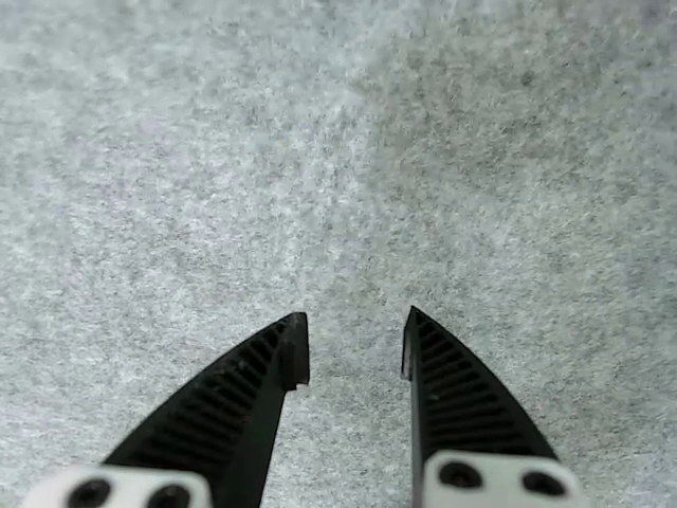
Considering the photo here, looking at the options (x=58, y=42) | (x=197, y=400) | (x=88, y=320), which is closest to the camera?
(x=197, y=400)

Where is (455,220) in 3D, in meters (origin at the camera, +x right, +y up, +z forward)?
(0.047, 0.010, 0.173)

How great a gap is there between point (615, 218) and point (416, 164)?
7.7cm

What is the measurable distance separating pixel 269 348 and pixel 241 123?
75mm

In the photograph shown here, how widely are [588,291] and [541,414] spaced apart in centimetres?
7.0

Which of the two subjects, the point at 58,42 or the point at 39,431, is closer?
the point at 58,42

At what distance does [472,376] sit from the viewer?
10.1cm

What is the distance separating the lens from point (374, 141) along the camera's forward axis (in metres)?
0.16

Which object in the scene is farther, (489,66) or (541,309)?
(541,309)

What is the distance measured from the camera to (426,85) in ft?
0.49

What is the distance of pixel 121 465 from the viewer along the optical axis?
77mm

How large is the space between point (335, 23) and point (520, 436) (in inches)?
4.55

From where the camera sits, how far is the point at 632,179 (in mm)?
166

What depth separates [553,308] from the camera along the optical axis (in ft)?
0.64

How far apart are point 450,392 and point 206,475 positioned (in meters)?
0.05

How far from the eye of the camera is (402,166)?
16.2cm

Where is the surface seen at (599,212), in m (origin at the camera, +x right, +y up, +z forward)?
(0.098, 0.013, 0.173)

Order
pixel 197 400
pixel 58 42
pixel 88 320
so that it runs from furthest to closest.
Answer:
1. pixel 88 320
2. pixel 58 42
3. pixel 197 400

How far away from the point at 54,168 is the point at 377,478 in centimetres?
20.6

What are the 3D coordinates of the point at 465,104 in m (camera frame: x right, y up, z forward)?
(0.044, 0.046, 0.152)

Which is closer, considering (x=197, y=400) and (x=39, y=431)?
(x=197, y=400)

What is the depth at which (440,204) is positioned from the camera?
0.556 ft

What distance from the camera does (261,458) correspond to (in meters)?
0.10
